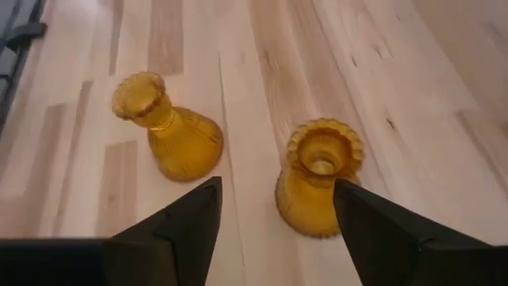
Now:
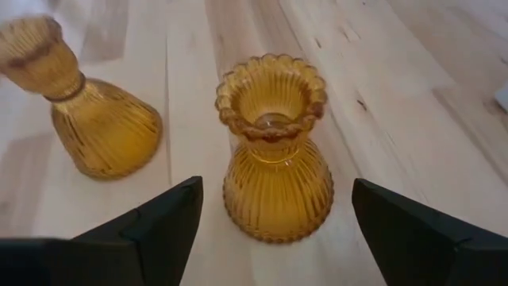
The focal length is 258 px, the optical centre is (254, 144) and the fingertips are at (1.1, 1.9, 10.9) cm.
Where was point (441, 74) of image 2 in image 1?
[467, 97]
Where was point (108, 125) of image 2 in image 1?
[186, 143]
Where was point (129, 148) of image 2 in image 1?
[201, 159]
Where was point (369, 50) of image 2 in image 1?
[400, 69]
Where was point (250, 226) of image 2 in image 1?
[297, 225]
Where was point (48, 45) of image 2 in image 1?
[159, 98]
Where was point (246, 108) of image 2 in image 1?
[304, 154]
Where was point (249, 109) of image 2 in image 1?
[306, 153]
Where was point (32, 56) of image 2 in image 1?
[150, 108]
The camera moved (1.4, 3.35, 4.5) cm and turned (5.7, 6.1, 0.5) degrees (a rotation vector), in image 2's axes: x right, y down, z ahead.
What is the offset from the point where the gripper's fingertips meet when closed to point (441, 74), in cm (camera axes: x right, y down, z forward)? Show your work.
Same point in image 1: (467, 97)
Lens distortion: small
Without the rotation = (467, 97) rotated by (-5.7, -6.1, -0.5) degrees = (422, 124)
Parallax in y = 124 − 74 = 50 px
Pixels from centre = 124 − 144 = -20 px
Depth = (focal length × move down − pixels from centre × move ahead) ÷ parallax = (258 × 3.35 − (-20) × 4.5) ÷ 50 = (864.3 − (-90)) ÷ 50 = 954.3 ÷ 50 = 19.1 cm
Right of the camera ≈ 14.0 cm
Down from the camera ≈ -5.2 cm
Offset = (right, down, depth) − fingertips = (14.0, -5.2, 19.1) − (1.1, 1.9, 10.9) = (12.9, -7.1, 8.2) cm
Would closing now pinch that exact spot? no
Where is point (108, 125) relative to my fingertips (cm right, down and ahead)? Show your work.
Same point in image 1: (186, 143)
Lens distortion: small
Without the rotation = (186, 143) rotated by (-5.7, -6.1, -0.5) degrees = (155, 170)
Parallax in x = 155 − 108 = 47 px
Pixels from centre = 155 − 254 = -99 px
Depth = (focal length × move right − pixels from centre × move ahead) ÷ parallax = (258 × 1.4 − (-99) × 4.5) ÷ 47 = (361.2 − (-445.5)) ÷ 47 = 806.7 ÷ 47 = 17.2 cm
Right of the camera = (x − centre x) × depth ÷ focal length = (108 − 254) × 17.2 ÷ 258 = -9.7 cm
Down from the camera = (y − centre y) × depth ÷ focal length = (125 − 144) × 17.2 ÷ 258 = -1.3 cm
Offset = (right, down, depth) − fingertips = (-9.7, -1.3, 17.2) − (1.1, 1.9, 10.9) = (-10.8, -3.2, 6.3) cm
Would closing now pinch that exact spot? no
